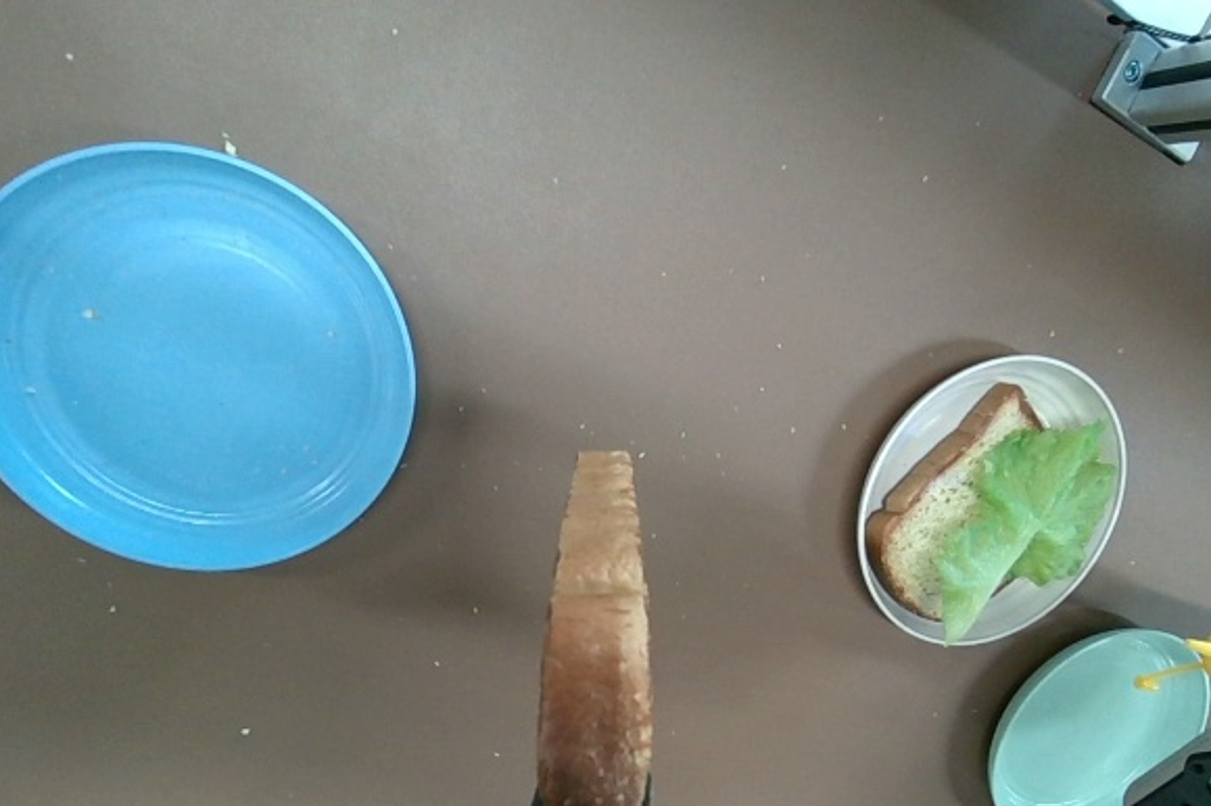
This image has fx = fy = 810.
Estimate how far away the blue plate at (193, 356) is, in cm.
37.6
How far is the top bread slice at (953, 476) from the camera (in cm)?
49.9
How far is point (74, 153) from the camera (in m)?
0.329
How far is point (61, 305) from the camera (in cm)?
36.1
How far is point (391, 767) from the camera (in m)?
0.496
